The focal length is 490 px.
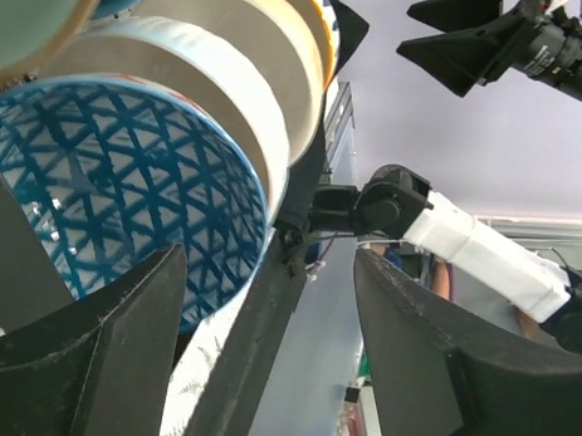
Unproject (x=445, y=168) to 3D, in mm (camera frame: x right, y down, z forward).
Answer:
(281, -90, 903)

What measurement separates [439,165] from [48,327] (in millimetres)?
882

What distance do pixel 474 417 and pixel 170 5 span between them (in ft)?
0.750

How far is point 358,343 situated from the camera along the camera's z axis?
1.025 meters

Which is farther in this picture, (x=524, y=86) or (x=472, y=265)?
(x=524, y=86)

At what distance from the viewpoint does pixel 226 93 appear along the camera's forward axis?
0.180 m

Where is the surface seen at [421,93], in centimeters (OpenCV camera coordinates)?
(21.7, -20.8, 82.0)

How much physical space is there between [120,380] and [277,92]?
184 millimetres

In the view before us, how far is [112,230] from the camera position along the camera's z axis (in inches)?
8.84

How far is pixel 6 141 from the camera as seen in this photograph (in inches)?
7.10

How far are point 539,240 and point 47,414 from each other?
0.978m

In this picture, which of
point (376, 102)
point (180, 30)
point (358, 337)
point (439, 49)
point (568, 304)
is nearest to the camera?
point (180, 30)

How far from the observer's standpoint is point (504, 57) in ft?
1.483

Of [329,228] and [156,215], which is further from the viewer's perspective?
[329,228]

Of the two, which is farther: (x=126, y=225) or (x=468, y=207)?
(x=468, y=207)

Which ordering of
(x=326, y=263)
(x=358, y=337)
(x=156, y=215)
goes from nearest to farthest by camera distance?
(x=156, y=215) < (x=326, y=263) < (x=358, y=337)

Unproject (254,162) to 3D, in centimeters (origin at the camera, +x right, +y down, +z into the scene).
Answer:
(-1.4, -2.2, 19.5)

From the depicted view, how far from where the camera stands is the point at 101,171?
8.30 inches

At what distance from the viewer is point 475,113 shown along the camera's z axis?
81.6 centimetres

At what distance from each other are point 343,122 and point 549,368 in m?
0.785

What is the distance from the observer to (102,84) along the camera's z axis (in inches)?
5.98

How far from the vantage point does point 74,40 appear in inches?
7.17

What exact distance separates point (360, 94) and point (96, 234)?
0.700 meters
